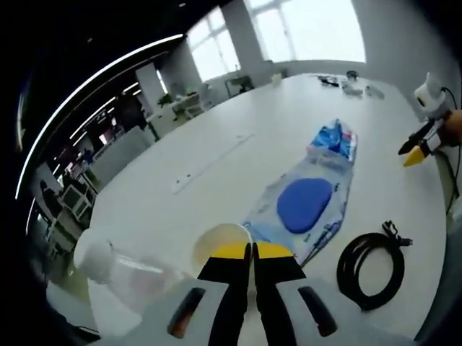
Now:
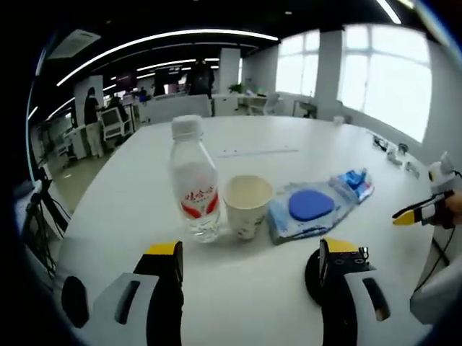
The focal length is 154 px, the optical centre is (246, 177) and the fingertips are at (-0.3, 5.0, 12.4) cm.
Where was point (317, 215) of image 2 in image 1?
[319, 211]
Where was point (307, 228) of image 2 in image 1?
[318, 238]
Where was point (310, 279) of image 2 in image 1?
[349, 293]
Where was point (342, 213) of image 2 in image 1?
[344, 191]
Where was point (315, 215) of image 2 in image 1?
[316, 213]
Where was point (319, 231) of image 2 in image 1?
[331, 233]
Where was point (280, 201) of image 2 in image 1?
[269, 219]
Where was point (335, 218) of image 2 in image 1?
[340, 204]
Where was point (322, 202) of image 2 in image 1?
[315, 190]
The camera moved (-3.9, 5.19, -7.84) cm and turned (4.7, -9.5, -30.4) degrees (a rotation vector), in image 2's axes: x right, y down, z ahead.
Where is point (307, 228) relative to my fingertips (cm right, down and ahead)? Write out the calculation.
Same point in image 1: (318, 238)
Lens distortion: too large to triangulate
Estimated depth ≈ 23.3 cm
Right of the camera ≈ 10.3 cm
Down from the camera ≈ 8.6 cm
From the fingertips = (right, down, depth) − fingertips = (10.3, 8.6, 23.3) − (-0.3, 5.0, 12.4) = (10.6, 3.6, 10.9) cm
Between the fingers? no
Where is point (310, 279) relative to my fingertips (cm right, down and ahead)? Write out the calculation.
Same point in image 1: (349, 293)
Lens distortion: too large to triangulate
Estimated depth ≈ 15.9 cm
Right of the camera ≈ 8.5 cm
Down from the camera ≈ 13.6 cm
From the fingertips = (right, down, depth) − fingertips = (8.5, 13.6, 15.9) − (-0.3, 5.0, 12.4) = (8.8, 8.6, 3.5) cm
Between the fingers? no
